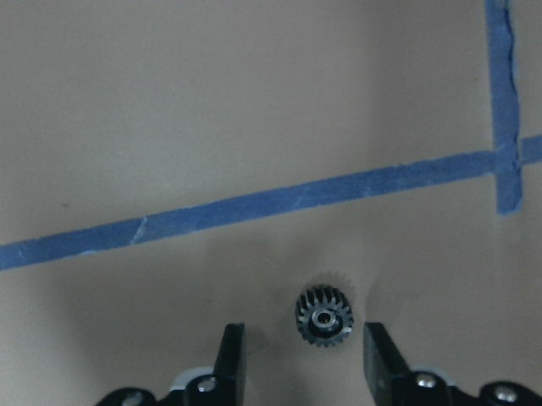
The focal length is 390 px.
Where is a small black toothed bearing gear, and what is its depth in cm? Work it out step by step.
Position in the image: (324, 319)
Opposite edges: (324, 285), (324, 345)
Size in pixels = 345 - 285 = 60 px
True size ~ 2.5 cm
Depth = focal length * true size / size in pixels = 390 * 2.5 / 60 = 16.2 cm
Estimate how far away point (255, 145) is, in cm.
14.3
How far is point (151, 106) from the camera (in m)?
0.139
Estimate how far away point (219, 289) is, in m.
0.157
